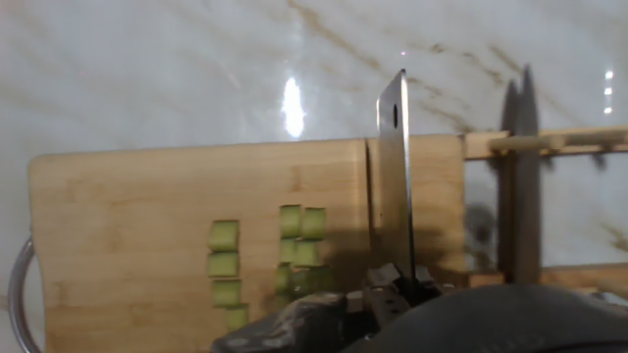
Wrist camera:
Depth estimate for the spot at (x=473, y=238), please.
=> 37.0 cm
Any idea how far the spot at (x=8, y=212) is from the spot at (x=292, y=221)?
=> 22.9 cm
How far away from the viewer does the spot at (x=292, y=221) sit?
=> 33.9 cm
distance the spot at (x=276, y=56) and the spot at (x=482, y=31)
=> 16.9 cm
